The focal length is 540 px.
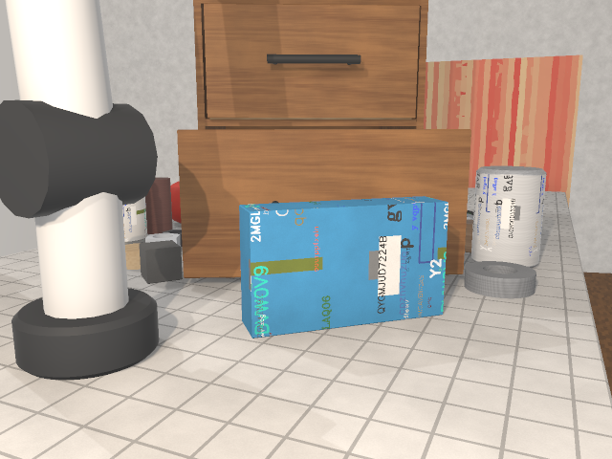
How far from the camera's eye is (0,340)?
0.40 m

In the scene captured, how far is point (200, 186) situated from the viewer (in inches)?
20.16

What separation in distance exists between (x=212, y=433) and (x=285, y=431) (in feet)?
0.12

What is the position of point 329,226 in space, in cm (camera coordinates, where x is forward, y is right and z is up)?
(41.0, 1.8, 0.3)

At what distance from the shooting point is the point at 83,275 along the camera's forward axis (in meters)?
0.35

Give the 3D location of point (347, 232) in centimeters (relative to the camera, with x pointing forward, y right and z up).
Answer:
(41.6, 3.2, -0.3)

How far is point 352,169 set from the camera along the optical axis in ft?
1.69

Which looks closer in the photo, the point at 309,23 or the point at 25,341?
the point at 25,341

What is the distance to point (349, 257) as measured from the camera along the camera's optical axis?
420 millimetres

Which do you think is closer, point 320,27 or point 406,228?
point 406,228

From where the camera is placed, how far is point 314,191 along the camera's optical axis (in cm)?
51.8

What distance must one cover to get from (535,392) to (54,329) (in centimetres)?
29.6

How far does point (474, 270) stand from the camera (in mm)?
527

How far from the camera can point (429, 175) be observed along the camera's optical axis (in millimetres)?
520

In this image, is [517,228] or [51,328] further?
[517,228]

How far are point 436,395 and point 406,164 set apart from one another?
0.25m

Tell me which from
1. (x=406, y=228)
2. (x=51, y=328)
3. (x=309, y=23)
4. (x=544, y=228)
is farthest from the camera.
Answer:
(x=544, y=228)

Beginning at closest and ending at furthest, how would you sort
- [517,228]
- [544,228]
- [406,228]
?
1. [406,228]
2. [517,228]
3. [544,228]

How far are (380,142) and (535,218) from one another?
206 mm

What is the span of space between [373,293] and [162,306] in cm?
18.8

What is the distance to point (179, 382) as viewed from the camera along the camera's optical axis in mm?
338

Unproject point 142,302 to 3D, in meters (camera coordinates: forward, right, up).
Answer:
(0.382, -0.115, -0.052)

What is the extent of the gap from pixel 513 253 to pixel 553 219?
38.3 centimetres
